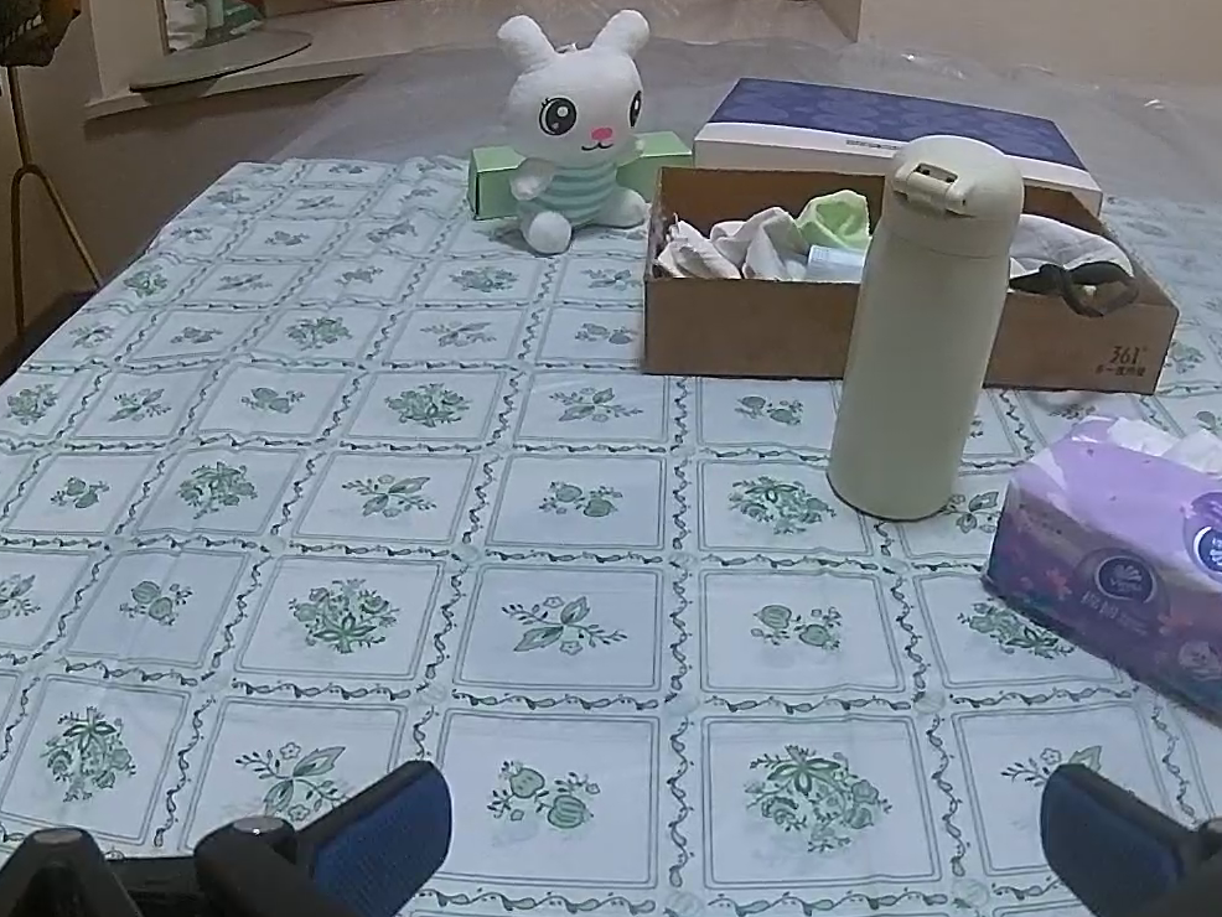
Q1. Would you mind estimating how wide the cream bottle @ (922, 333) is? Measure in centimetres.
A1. My estimate is 6.5 cm.

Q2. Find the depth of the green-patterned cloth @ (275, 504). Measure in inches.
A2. That's 16.7 in.

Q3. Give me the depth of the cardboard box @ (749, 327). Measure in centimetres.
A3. Depth: 52.5 cm.

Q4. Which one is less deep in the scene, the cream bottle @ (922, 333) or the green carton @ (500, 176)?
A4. The cream bottle is nearer.

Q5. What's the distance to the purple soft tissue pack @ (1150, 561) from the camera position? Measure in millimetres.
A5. Around 352 mm.

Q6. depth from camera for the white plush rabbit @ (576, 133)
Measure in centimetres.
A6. 62.5 cm from the camera.

